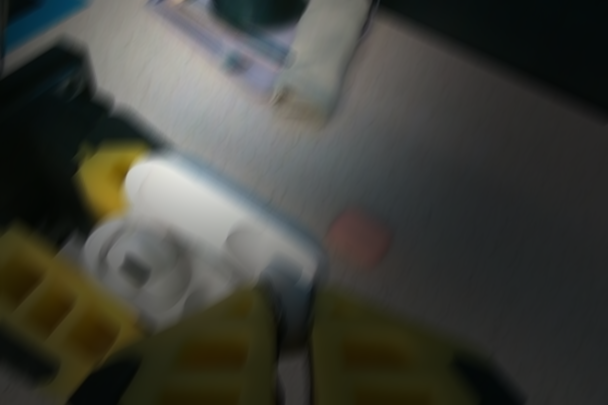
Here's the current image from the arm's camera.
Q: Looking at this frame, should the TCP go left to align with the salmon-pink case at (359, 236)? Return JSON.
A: {"estimate": false}
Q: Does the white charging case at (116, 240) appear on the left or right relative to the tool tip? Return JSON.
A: {"estimate": "left"}
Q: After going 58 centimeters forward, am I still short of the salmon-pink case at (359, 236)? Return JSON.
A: {"estimate": false}
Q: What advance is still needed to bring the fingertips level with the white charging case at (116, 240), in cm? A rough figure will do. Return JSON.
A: {"estimate_cm": 2}
